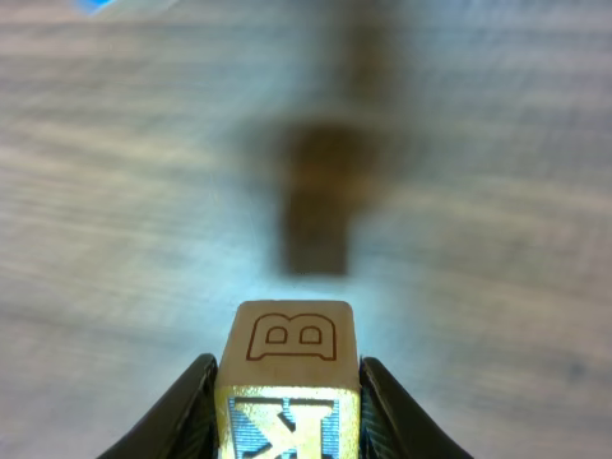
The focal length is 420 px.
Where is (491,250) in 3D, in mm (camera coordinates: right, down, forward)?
(55, 6, 124)

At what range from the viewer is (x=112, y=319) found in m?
0.149

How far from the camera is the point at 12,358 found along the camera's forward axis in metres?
0.165

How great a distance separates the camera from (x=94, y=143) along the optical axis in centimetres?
11.8

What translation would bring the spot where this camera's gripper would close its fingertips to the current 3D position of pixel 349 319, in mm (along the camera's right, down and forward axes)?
(15, -13, 5)

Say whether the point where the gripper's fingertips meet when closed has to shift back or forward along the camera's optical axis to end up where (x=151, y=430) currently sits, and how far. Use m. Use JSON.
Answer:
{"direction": "back", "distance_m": 0.034}

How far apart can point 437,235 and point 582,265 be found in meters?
0.043

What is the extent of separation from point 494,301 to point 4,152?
159 millimetres

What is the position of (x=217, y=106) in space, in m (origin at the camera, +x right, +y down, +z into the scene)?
(-0.024, -0.033, 0.110)

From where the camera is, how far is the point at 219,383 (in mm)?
82

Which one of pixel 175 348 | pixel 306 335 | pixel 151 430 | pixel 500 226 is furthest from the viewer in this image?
pixel 175 348

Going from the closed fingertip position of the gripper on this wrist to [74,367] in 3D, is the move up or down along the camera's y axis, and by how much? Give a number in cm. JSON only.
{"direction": "down", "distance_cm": 2.2}

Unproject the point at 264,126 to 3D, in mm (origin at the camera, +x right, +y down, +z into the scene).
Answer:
(-11, -28, 112)

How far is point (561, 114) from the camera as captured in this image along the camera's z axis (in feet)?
0.344

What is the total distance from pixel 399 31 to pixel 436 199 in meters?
0.046

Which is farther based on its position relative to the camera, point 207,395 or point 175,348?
point 175,348

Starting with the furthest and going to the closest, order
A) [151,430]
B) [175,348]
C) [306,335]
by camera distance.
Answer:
[175,348] → [306,335] → [151,430]

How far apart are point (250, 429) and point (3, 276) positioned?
0.119 meters

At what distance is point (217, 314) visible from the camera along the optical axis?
144 millimetres

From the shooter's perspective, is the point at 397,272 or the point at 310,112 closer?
the point at 310,112

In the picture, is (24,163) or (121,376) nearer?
(24,163)

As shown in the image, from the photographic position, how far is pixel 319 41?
101mm

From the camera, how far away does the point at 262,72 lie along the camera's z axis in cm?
10.5

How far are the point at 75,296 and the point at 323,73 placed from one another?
0.116 m

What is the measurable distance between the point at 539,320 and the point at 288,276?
81 mm

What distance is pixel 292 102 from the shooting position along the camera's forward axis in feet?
0.356

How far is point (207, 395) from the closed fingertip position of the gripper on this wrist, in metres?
0.022
